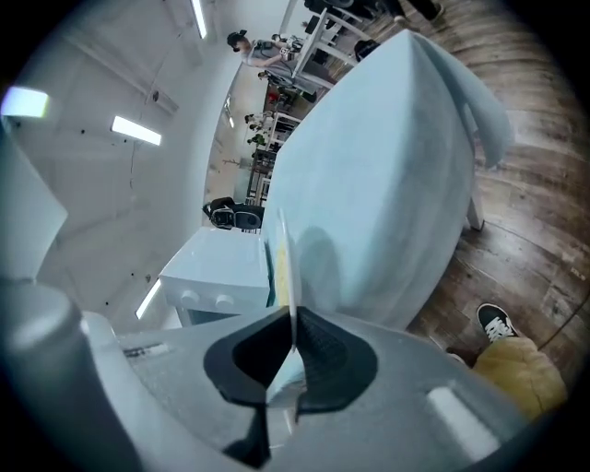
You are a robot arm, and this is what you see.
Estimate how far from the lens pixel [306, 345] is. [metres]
0.084 metres
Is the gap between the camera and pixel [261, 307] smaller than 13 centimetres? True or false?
false
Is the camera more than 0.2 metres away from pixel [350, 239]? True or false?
false
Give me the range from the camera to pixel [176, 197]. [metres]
2.953 metres
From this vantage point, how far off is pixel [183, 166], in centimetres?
278.9 centimetres
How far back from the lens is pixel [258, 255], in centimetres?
39.2 centimetres
